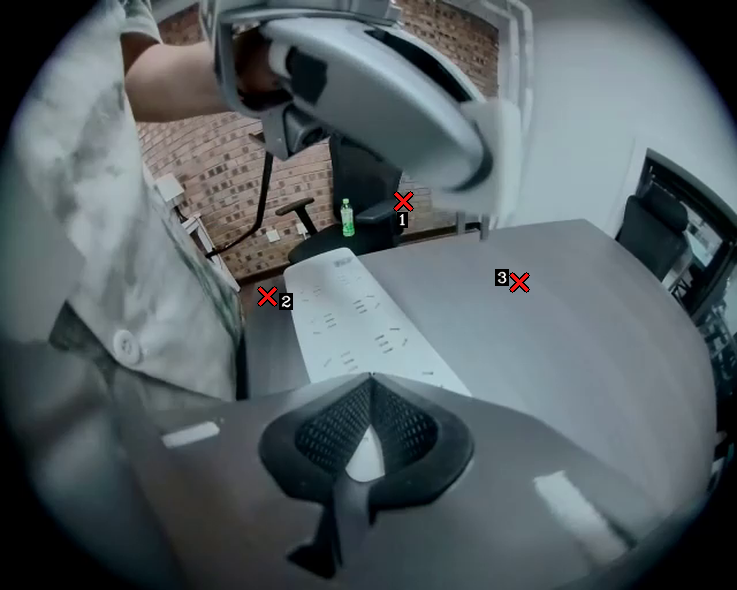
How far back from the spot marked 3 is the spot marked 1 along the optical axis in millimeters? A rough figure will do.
1159 mm
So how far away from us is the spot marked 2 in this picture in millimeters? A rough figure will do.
193 mm
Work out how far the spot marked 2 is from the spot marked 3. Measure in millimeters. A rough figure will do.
312 mm
